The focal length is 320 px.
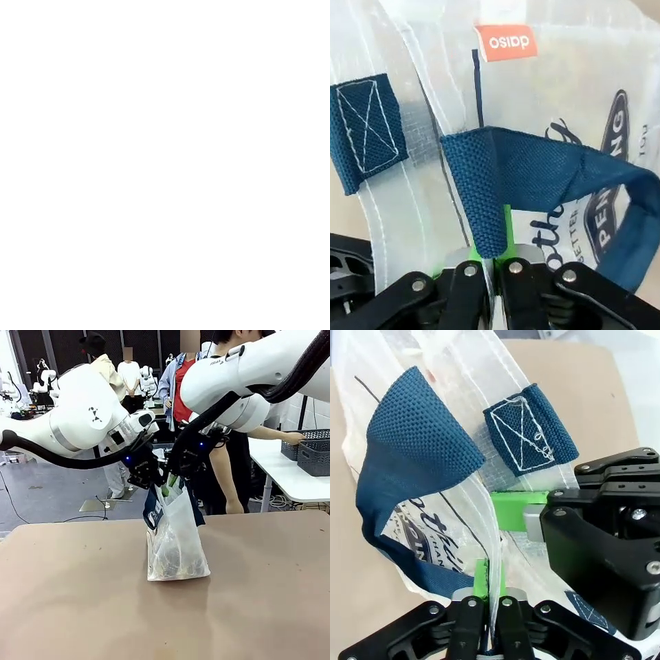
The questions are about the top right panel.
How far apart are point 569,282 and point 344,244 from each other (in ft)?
0.443

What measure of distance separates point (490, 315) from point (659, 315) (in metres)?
0.053

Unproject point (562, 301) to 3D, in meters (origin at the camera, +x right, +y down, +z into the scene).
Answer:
(0.022, 0.043, 0.096)

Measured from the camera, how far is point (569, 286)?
95 mm

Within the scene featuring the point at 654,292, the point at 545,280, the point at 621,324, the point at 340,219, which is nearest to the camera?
the point at 621,324

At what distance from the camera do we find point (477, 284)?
0.096 meters

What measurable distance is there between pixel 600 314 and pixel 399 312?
59 millimetres

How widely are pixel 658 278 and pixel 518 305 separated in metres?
0.360

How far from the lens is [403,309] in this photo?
8.8 centimetres

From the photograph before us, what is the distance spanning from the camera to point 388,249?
126 mm

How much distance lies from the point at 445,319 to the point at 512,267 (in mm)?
31

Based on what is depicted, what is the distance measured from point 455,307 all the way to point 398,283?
0.076 feet

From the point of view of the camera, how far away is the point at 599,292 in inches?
3.58

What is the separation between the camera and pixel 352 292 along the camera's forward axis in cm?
14.5

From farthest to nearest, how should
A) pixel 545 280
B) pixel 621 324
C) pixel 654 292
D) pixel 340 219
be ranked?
pixel 340 219
pixel 654 292
pixel 545 280
pixel 621 324

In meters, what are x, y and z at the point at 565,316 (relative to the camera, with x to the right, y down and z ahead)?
(0.024, 0.050, 0.098)

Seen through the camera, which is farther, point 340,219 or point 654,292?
point 340,219

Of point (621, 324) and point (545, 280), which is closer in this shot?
point (621, 324)

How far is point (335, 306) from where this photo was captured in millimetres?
141

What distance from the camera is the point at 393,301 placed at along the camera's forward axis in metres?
0.090

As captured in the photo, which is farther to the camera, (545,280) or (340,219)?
(340,219)

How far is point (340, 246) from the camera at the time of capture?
170mm

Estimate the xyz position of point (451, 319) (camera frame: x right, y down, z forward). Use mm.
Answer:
(-11, 43, 81)
